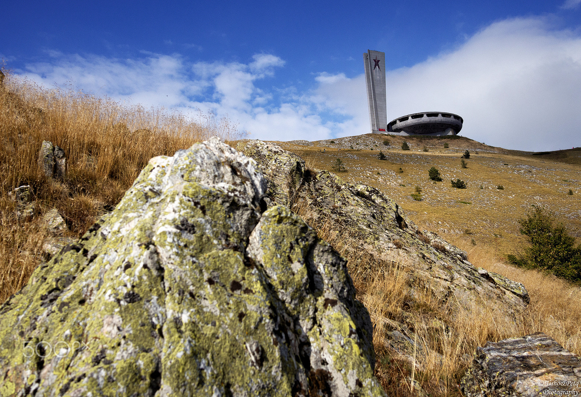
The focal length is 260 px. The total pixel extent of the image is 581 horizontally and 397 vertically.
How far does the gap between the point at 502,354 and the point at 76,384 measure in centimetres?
409

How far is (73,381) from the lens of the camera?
1311 mm

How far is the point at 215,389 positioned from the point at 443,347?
10.6 ft

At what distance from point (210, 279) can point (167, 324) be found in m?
0.36

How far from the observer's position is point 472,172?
34.5 m

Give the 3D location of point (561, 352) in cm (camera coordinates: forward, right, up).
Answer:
(303, 322, -184)

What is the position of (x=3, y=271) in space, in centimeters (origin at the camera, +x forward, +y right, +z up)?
(238, -267, -68)

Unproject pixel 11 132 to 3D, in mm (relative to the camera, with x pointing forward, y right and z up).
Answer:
(4121, -4513, 1073)

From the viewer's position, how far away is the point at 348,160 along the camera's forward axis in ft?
122

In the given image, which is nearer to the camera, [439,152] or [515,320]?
[515,320]

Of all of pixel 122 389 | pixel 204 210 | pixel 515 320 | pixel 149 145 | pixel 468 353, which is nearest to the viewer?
pixel 122 389

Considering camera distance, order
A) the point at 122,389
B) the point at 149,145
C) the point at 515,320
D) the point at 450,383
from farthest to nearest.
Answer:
the point at 149,145
the point at 515,320
the point at 450,383
the point at 122,389

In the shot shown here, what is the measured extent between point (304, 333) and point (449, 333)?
113 inches

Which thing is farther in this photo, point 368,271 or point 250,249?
point 368,271

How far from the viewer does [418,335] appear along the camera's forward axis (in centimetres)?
361

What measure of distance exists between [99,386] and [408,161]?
42861 mm

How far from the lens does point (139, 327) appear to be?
1.51m

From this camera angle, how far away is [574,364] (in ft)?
9.30

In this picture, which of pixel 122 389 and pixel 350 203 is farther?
pixel 350 203

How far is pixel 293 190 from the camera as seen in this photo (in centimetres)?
554

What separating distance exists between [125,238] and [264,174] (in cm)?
388

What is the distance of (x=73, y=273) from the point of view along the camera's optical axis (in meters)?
1.90

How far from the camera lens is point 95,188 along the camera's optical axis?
12.8 feet
